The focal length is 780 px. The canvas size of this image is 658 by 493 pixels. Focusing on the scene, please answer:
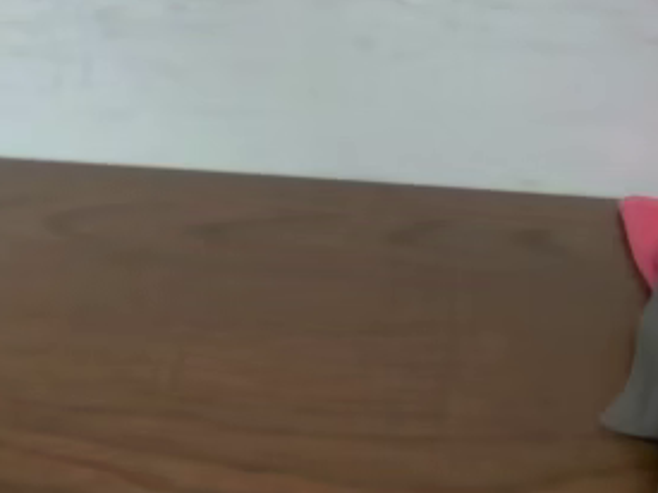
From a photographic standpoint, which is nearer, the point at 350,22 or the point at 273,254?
the point at 273,254

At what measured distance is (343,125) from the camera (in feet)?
1.938

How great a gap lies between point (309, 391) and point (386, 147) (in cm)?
26.3

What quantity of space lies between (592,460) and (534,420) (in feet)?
0.111

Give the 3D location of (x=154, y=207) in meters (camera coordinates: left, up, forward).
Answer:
(0.124, 0.028, 0.556)

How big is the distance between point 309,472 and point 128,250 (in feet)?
0.747

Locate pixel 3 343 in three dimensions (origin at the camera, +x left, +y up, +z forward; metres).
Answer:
(0.171, -0.051, 0.406)

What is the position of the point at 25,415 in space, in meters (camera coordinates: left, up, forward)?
(0.141, -0.079, 0.357)

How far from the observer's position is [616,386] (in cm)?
39.5

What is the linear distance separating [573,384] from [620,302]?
0.097 meters

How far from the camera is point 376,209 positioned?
1.856ft

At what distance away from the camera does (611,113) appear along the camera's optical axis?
1.837 ft

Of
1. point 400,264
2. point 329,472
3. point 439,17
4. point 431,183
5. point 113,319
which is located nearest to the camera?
point 329,472

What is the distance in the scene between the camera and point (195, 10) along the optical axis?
56.6 cm

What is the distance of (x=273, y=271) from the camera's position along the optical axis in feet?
1.584

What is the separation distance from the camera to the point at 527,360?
1.347ft

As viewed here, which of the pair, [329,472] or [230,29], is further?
[230,29]

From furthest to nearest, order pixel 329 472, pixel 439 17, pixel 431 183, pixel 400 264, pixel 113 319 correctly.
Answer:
1. pixel 431 183
2. pixel 439 17
3. pixel 400 264
4. pixel 113 319
5. pixel 329 472

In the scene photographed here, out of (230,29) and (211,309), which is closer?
(211,309)

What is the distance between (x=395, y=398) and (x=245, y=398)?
0.074 m

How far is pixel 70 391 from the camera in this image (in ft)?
1.227

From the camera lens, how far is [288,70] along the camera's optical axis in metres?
0.577

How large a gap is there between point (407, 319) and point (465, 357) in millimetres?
45
